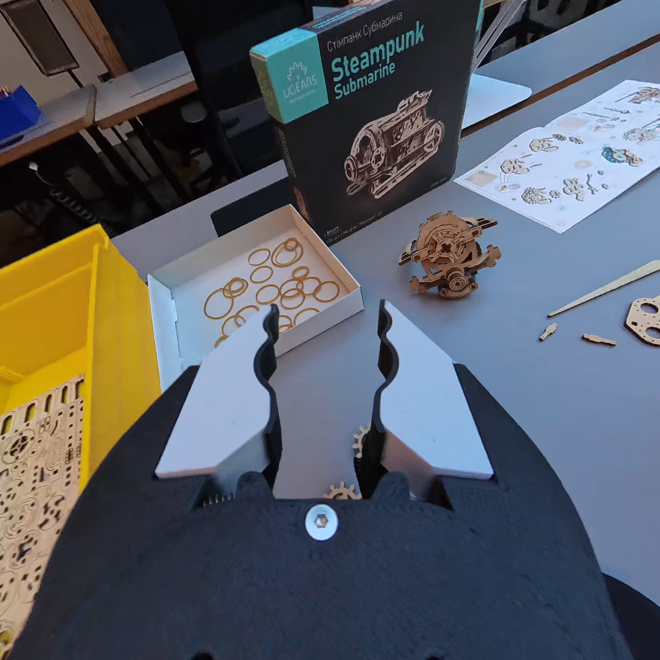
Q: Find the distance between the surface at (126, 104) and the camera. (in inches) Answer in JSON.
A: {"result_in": 45.0}
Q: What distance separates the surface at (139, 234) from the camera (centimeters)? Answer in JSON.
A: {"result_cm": 43.8}
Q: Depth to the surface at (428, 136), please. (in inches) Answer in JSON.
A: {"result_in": 11.3}
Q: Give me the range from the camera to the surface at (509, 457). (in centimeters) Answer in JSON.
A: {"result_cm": 6.4}
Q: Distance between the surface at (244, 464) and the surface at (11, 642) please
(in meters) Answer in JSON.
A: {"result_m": 0.259}
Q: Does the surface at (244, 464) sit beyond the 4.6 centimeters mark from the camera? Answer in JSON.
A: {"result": true}
